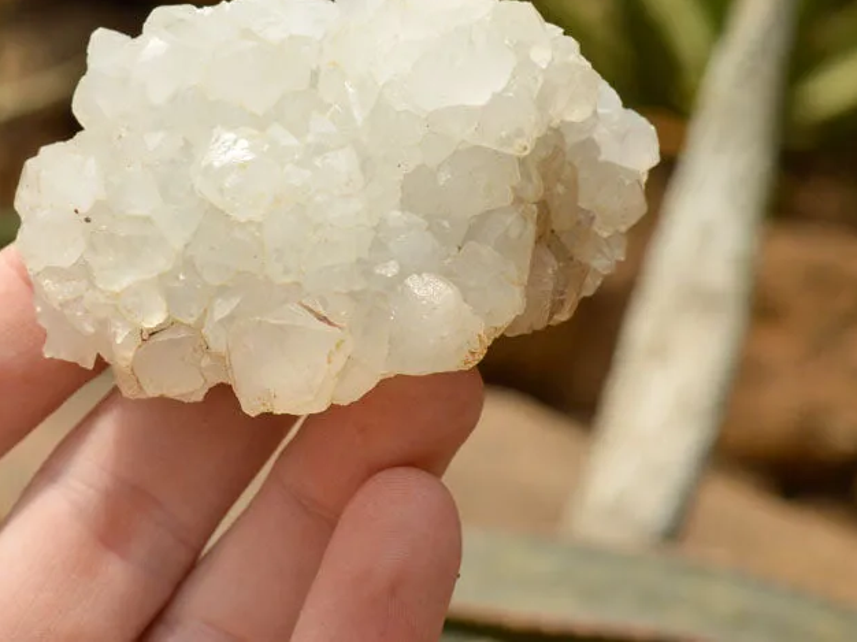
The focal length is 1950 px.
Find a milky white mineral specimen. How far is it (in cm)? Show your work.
Position in the image: (326, 195)
Endpoints: (19, 245), (655, 138)
Apparent size = sqrt((655 - 19)^2 + (245 - 138)^2) = 645 px
Real size ≈ 7.4 cm
Depth = focal length * real size / apparent size = 1950 * 7.4 / 645 = 22.4 cm
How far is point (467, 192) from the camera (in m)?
0.22
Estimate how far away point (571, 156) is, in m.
0.23
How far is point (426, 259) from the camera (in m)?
0.22
